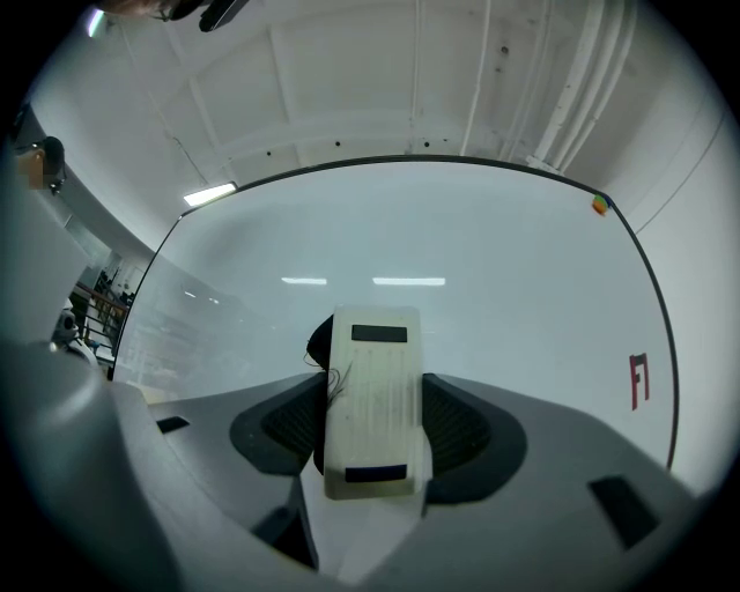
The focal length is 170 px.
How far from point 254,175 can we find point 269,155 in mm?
531

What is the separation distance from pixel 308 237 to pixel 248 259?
92mm

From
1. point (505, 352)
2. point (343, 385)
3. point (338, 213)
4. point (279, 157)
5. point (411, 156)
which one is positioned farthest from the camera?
point (279, 157)

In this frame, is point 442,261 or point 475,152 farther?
point 475,152

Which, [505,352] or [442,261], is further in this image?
[442,261]

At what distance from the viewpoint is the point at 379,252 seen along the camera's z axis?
173 mm

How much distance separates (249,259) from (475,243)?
27.3cm

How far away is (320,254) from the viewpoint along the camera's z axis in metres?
0.183

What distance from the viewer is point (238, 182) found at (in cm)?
235.7

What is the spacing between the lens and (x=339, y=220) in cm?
20.2

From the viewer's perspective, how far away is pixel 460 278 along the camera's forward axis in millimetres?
151

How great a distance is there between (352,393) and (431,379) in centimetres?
4.2

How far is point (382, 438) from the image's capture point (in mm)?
74

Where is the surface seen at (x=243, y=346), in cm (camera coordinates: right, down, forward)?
(-13.9, 6.0, 15.8)

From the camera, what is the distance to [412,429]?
0.078 metres

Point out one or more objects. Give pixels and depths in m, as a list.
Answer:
- eraser (372, 398): 0.085 m

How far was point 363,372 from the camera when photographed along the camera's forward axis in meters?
0.088

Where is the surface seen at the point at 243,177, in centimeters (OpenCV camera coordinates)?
(-223.0, -193.7, 228.3)
